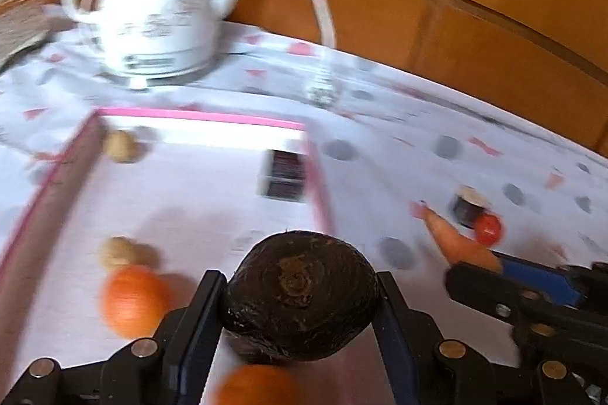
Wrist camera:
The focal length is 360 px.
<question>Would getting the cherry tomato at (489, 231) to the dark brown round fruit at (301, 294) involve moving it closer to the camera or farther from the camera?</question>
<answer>closer</answer>
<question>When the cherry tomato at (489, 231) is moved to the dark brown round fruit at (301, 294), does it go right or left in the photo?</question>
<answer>left</answer>
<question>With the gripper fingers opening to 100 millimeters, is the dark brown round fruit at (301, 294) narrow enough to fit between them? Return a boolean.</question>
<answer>True</answer>
